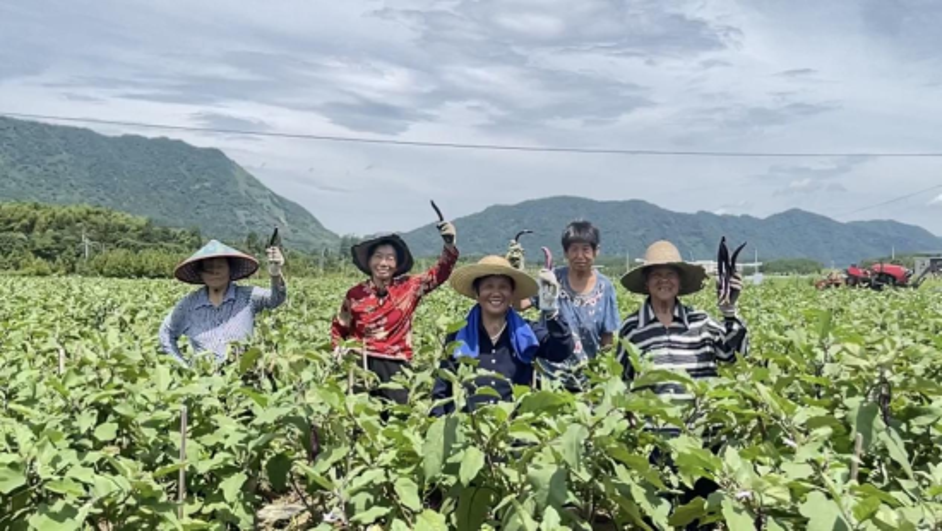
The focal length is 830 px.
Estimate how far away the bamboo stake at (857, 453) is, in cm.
204.3
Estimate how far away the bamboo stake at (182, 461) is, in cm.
243.0
